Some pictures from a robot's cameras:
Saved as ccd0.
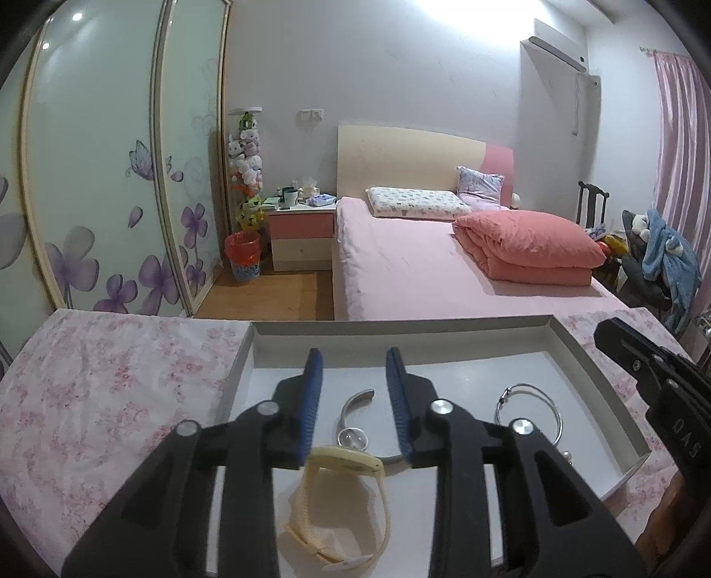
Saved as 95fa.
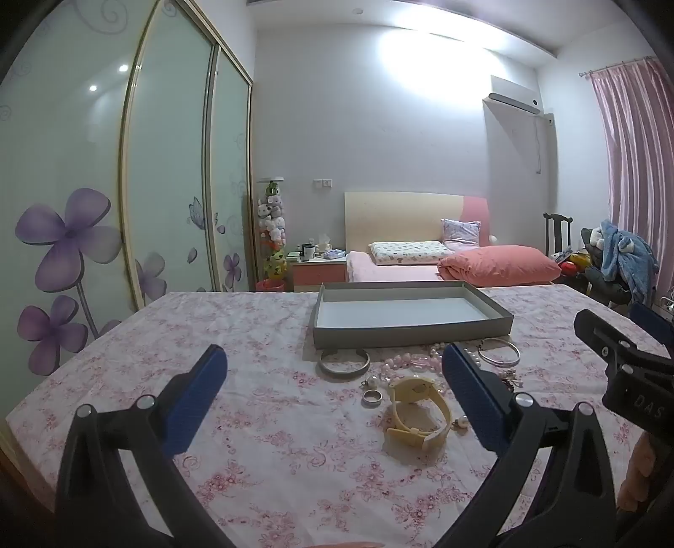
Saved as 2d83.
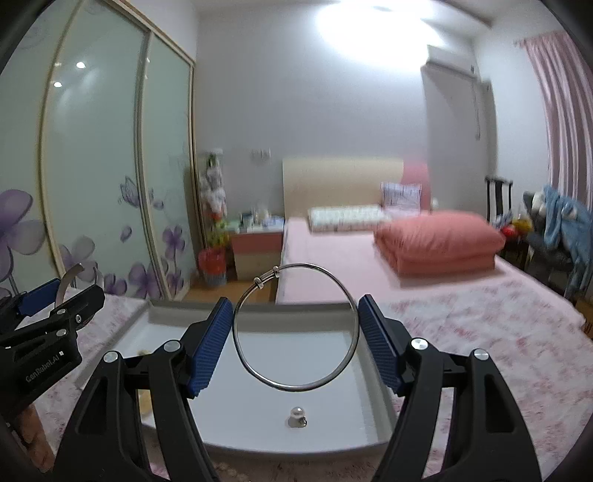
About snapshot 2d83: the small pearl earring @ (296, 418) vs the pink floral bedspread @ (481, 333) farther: the pink floral bedspread
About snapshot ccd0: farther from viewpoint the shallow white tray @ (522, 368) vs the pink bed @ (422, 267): the pink bed
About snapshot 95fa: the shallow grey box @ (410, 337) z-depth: 14 inches
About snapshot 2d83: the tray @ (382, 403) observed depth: 6 inches
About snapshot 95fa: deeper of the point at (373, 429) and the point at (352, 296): the point at (352, 296)
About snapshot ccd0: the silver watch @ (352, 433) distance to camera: 7 inches
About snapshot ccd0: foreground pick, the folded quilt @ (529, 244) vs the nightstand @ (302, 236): the folded quilt
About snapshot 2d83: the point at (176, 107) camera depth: 62 inches
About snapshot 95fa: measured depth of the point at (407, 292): 21 inches
